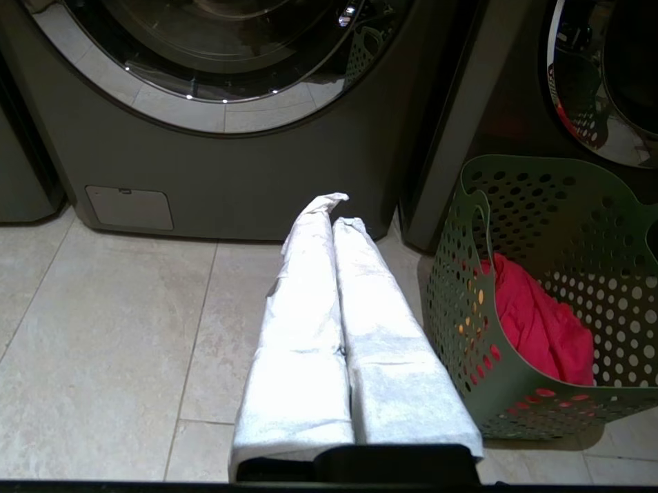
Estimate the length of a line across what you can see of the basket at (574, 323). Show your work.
Actual size ≈ 41.5 cm
Edges: (550, 158), (590, 424)
Size in pixels = √((590 - 550)² + (424 - 158)²) = 269 px
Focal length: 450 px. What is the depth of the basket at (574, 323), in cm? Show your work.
Distance from the camera = focal length × actual size / size in pixels = 450 × 41.5 / 269 = 69.4 cm
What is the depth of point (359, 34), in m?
0.636
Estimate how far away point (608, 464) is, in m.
0.738
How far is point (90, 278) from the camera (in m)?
0.931
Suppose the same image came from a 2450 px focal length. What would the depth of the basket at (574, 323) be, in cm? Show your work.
Distance from the camera = focal length × actual size / size in pixels = 2450 × 41.5 / 269 = 378.0 cm
